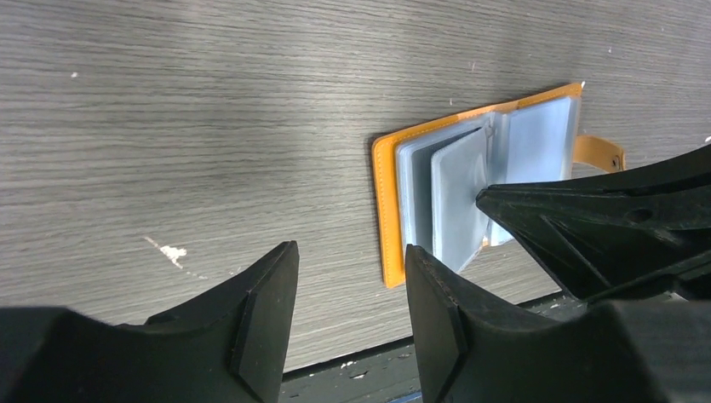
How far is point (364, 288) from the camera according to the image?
23.8cm

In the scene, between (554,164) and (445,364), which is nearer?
(445,364)

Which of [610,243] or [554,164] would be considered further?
[554,164]

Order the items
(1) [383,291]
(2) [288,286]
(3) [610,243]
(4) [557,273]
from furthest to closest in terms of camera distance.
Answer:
1. (1) [383,291]
2. (4) [557,273]
3. (3) [610,243]
4. (2) [288,286]

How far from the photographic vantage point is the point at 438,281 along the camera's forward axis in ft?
0.317

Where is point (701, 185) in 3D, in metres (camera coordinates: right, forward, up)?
(0.148, 0.155, 0.007)

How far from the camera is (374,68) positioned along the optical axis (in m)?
0.182

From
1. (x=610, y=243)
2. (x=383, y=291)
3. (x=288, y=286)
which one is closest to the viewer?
(x=288, y=286)

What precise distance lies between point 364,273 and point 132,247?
0.128 metres

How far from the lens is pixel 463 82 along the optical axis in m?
0.208

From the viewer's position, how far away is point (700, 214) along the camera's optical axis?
0.142m

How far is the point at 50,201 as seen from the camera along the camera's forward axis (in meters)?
0.144

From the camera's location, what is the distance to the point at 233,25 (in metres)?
0.148

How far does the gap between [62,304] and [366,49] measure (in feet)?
0.591

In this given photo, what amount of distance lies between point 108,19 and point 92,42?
0.033ft

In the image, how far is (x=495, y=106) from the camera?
0.726 feet

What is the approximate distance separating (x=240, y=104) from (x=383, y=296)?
15.4 cm

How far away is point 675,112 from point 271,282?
0.390m

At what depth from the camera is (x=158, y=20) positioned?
137 millimetres

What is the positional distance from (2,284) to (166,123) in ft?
0.303

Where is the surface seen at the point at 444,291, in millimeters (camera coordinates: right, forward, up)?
(22, 89, -22)

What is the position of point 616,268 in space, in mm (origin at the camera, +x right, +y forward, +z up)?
(131, 183, -34)

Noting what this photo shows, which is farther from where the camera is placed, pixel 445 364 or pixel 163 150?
pixel 163 150
